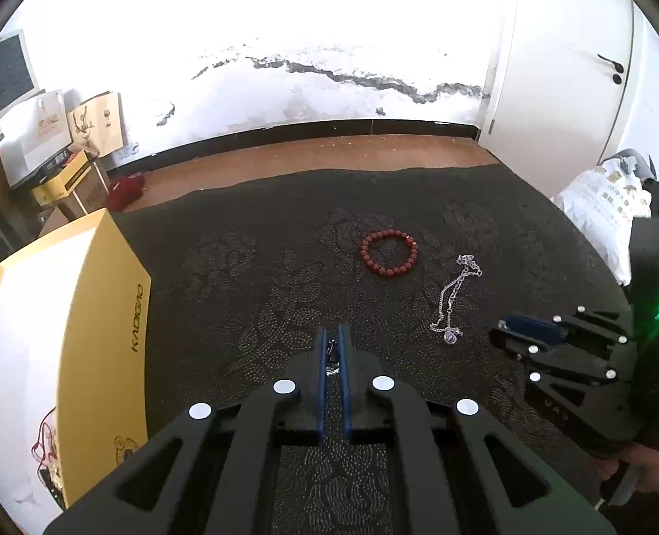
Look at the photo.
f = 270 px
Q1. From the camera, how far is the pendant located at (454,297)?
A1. About 0.253 metres

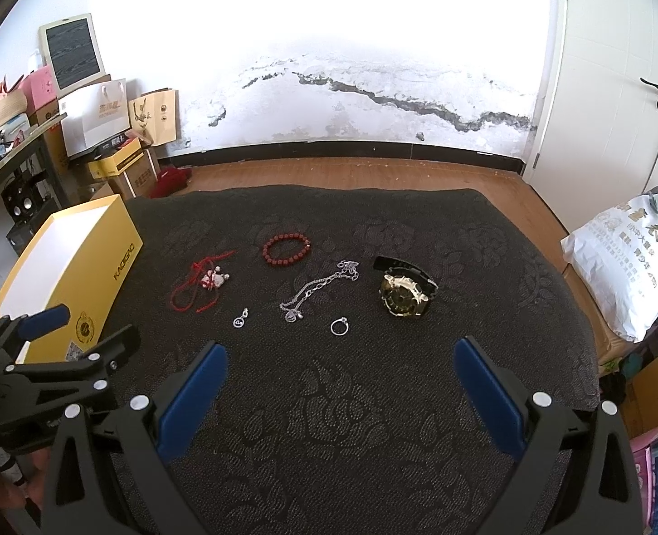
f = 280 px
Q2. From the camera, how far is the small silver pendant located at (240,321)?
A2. About 0.310 metres

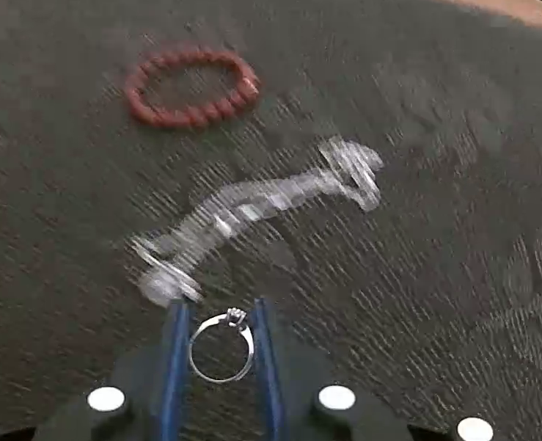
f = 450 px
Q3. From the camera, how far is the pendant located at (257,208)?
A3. About 0.194 metres

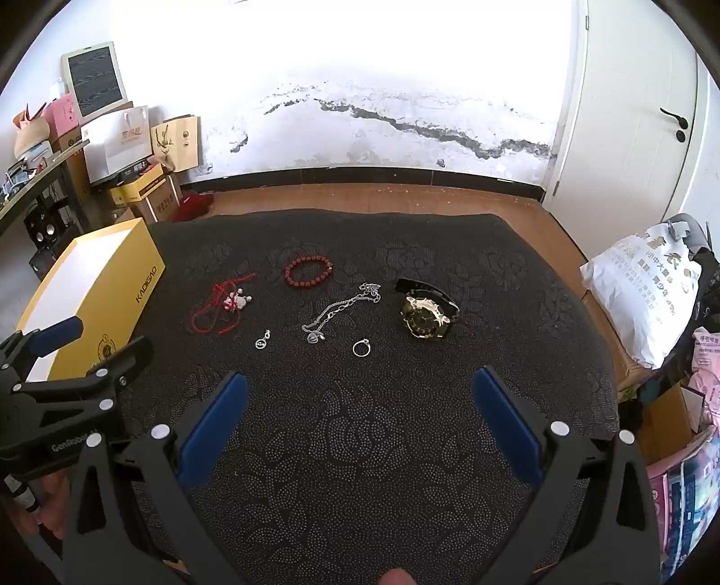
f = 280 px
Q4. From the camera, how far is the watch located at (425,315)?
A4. About 0.293 metres

